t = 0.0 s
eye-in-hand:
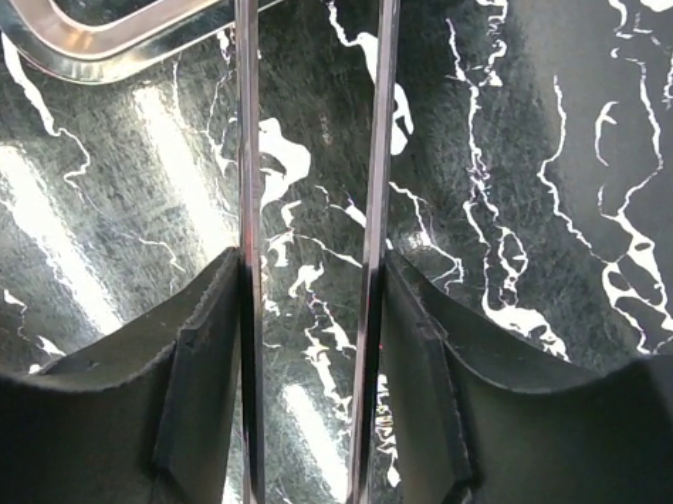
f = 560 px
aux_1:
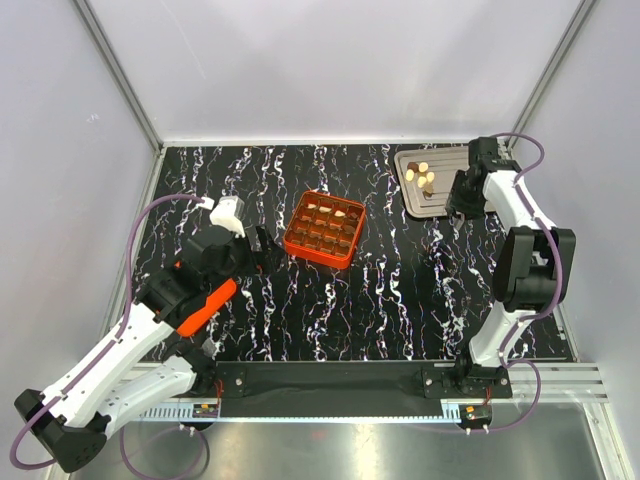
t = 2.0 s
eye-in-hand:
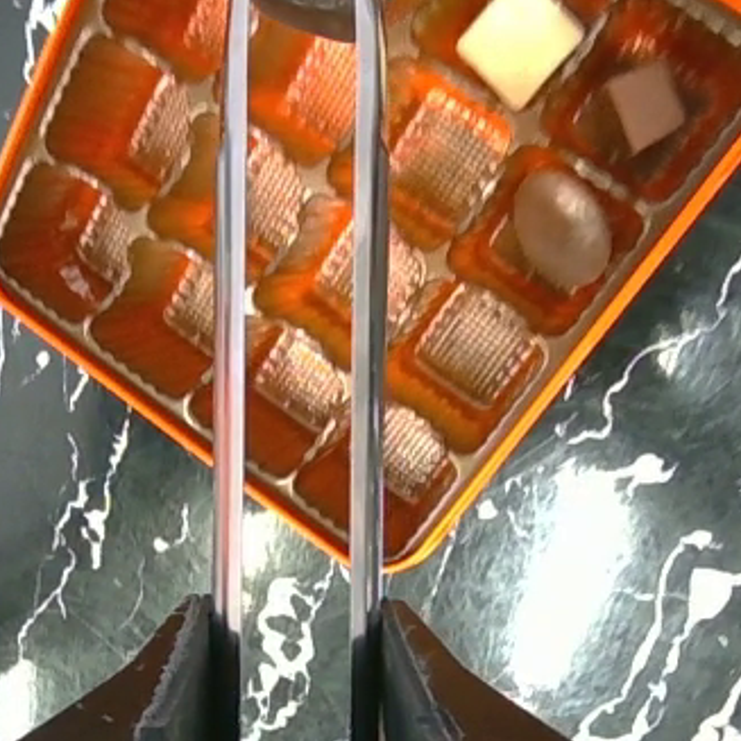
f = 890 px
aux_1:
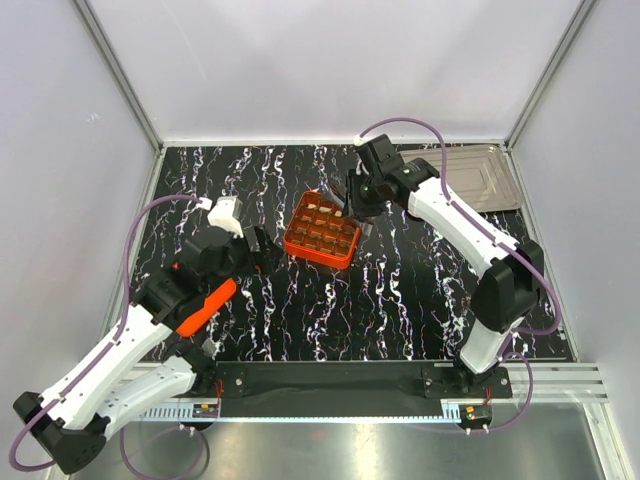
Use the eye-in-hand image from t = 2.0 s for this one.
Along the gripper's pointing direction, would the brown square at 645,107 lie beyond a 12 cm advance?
yes
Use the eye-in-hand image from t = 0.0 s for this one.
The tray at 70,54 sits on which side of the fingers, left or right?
left
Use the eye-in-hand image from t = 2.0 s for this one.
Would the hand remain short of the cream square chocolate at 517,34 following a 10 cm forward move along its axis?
yes
